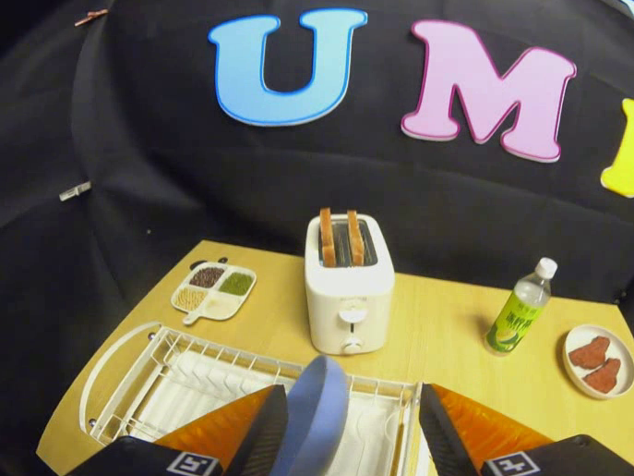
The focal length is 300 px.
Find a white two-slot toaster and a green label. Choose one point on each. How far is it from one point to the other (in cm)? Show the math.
White two-slot toaster: pixel (349, 295), depth ≈ 38.7 cm
Green label: pixel (518, 311), depth ≈ 42.1 cm
Difference in the image plane ≈ 26.1 cm
Depth difference = 42.1 - 38.7 = 3.4 cm
Distance = √(difference in the image plane² + depth difference²) = √(26.1² + 3.4²) = 26.3 cm
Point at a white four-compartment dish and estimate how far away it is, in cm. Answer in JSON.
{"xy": [212, 291], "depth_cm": 55.8}
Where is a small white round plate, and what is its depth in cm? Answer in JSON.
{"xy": [599, 361], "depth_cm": 43.5}
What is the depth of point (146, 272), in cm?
76.2
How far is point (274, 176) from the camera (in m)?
0.61
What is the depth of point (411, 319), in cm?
55.2
